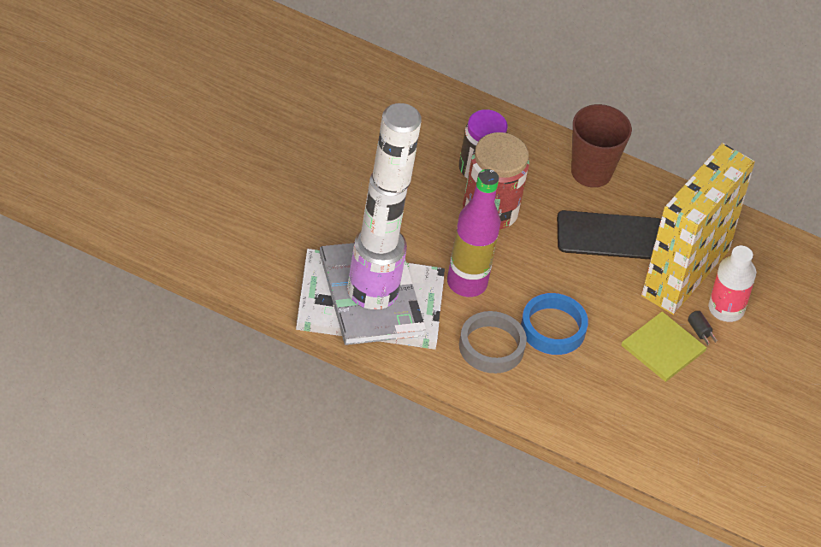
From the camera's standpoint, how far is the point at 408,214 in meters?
5.258

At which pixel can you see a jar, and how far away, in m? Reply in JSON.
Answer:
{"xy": [508, 169], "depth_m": 5.159}

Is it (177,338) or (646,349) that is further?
(177,338)

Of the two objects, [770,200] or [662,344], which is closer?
[662,344]

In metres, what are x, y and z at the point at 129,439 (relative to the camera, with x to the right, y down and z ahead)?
(-0.454, 0.269, 5.778)

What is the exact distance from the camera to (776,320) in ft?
17.098

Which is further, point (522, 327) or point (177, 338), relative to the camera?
point (177, 338)

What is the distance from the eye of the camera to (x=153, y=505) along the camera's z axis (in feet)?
18.705

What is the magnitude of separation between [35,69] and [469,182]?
2.252ft

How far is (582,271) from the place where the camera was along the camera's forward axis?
522.8 centimetres

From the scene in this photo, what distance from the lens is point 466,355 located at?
16.692ft

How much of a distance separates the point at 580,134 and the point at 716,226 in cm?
30.0

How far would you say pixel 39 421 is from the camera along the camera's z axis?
578.1 cm

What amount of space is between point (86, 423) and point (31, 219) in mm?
689

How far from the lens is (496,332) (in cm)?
513.6

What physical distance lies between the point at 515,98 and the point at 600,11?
28.3 cm

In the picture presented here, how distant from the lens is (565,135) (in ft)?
17.700

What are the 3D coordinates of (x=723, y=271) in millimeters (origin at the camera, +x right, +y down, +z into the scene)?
(450, -3, 5140)
